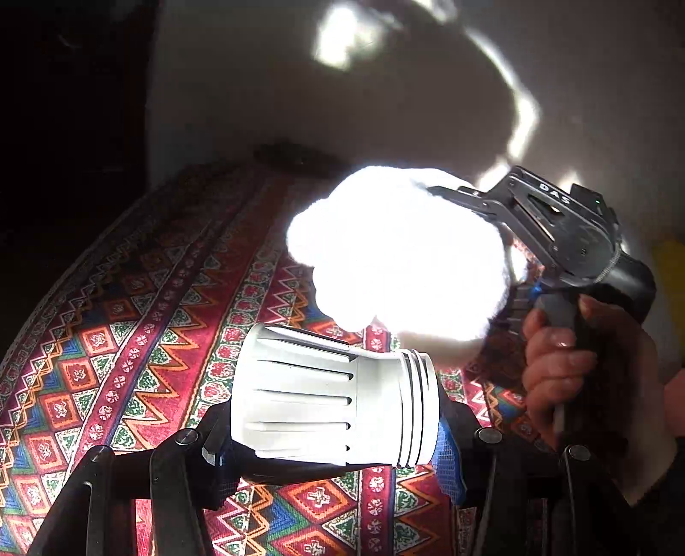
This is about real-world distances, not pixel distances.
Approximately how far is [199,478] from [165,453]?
0.01 m

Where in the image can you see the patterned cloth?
[128, 363]

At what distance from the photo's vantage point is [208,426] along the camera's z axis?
0.246 ft

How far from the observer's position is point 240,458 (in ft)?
0.24

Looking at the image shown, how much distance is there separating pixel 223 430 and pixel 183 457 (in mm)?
19

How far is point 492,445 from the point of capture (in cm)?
6.2

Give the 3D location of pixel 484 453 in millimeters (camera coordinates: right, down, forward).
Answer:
(43, 50, 61)

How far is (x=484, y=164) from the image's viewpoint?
0.40m

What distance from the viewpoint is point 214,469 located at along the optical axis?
0.06 metres

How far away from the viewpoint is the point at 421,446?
0.08 m

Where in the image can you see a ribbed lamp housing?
(329, 397)

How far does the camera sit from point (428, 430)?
3.20 inches

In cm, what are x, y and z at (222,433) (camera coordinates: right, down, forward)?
(-3.9, 4.9, 7.3)

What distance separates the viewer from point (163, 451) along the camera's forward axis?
5.6cm
